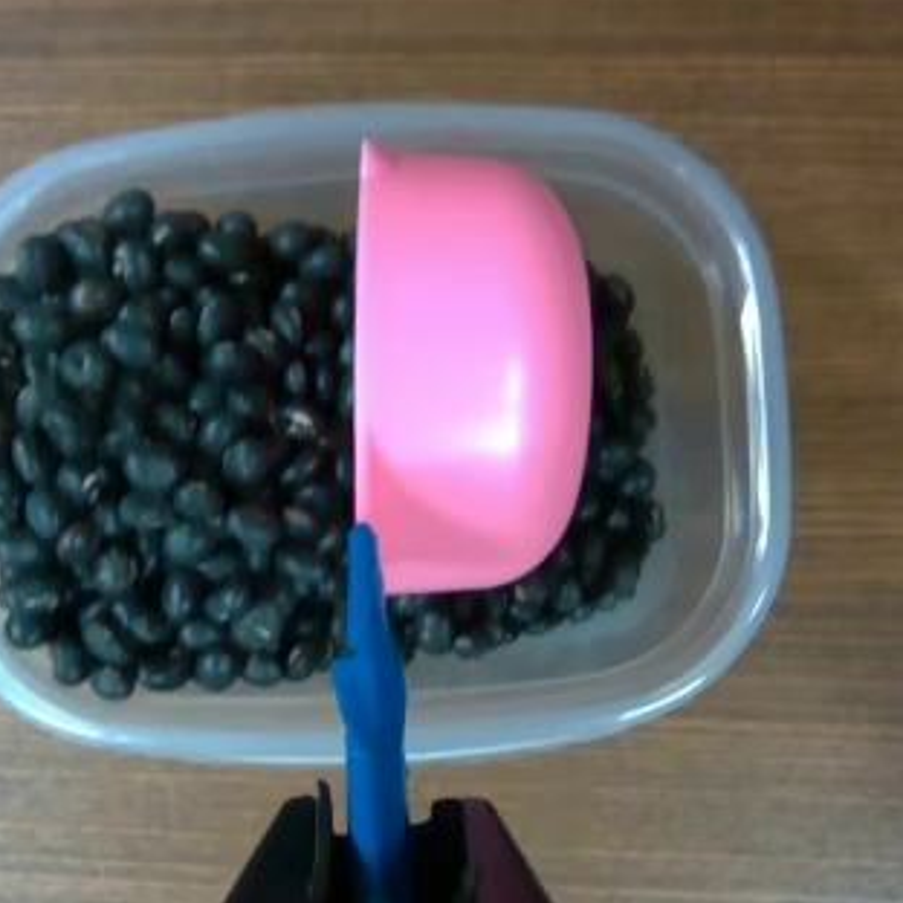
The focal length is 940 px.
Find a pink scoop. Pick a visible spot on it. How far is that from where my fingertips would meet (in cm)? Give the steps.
Where the fingertips would meet: at (393, 846), depth ≈ 9.5 cm
Pink scoop: at (473, 302), depth ≈ 13.6 cm
Forward = object depth − fingertip depth = 13.6 − 9.5 = 4.1 cm
Right of the fingertips ≈ 1.1 cm
Down from the fingertips ≈ -6.4 cm
Straight-line distance = √(forward² + right² + down²) = √(4.1² + 1.1² + (-6.4)²) = 7.7 cm
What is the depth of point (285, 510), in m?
0.186
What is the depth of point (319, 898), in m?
0.072
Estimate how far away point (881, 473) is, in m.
0.241
